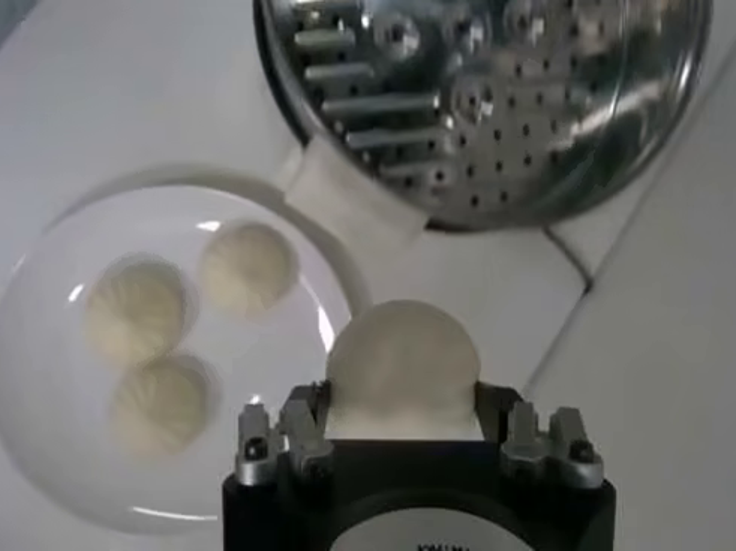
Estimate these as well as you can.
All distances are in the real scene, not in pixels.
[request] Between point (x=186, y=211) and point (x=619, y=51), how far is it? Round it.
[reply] 40cm
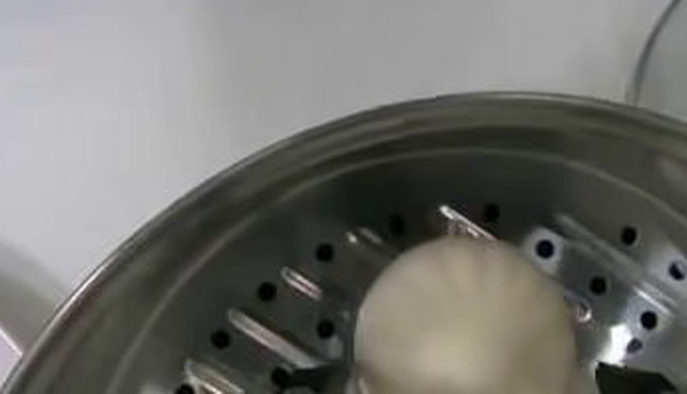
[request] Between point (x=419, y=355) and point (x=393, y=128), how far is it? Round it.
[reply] 7cm
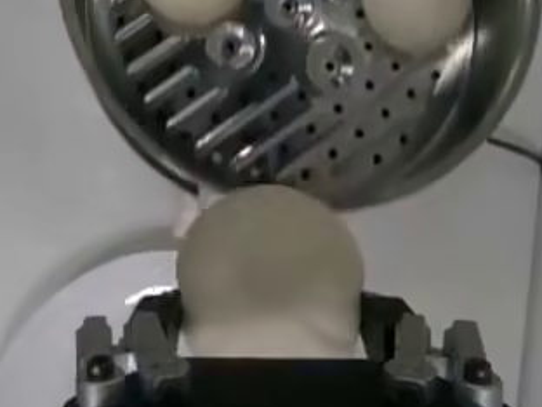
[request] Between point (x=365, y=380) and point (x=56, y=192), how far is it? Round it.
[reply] 42cm
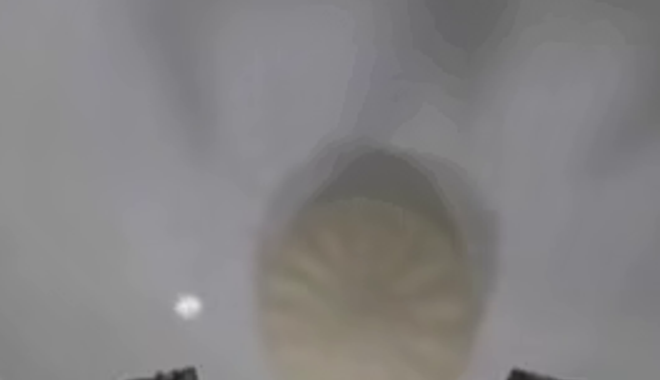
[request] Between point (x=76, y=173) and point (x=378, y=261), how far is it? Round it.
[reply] 12cm
